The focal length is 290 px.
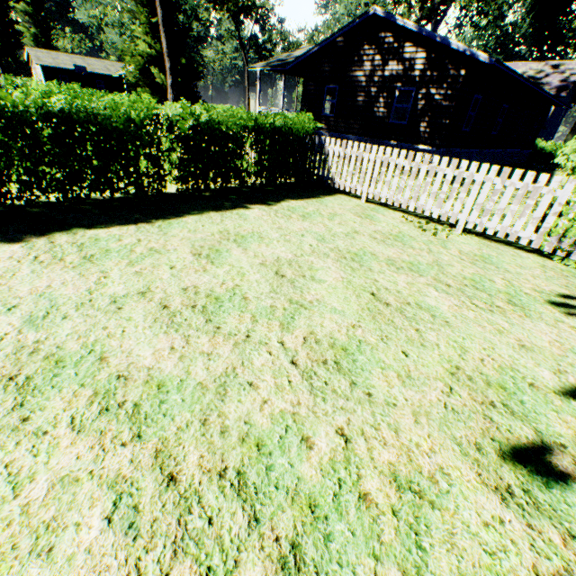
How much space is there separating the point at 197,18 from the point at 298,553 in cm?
8245

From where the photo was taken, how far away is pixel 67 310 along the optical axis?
288 cm

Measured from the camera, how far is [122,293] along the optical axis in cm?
320

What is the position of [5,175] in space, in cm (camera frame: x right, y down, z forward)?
(-431, -173, 440)

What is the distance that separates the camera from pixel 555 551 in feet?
5.11

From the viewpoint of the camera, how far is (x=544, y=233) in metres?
5.21

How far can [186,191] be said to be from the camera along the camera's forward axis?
6.55 meters

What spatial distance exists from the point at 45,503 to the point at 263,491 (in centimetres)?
115

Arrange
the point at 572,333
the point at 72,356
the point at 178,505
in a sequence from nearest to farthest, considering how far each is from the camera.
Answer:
the point at 178,505 < the point at 72,356 < the point at 572,333

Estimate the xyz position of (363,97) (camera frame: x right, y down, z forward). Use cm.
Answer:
(429, -1087, 1645)

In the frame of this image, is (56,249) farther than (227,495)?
Yes

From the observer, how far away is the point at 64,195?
5074mm

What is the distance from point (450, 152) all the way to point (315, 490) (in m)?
18.5

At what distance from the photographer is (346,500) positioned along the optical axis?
1.67 meters

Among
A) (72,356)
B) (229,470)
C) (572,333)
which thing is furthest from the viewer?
(572,333)

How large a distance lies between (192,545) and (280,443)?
69 cm

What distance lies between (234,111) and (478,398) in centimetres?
765

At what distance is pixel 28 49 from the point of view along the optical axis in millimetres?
44375

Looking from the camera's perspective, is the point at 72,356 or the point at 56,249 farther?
the point at 56,249

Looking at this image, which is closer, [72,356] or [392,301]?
[72,356]

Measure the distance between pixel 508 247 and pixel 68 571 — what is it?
736 cm

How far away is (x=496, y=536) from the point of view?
5.22ft

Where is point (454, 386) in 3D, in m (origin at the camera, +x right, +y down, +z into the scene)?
(1.44, 0.85, 2.50)
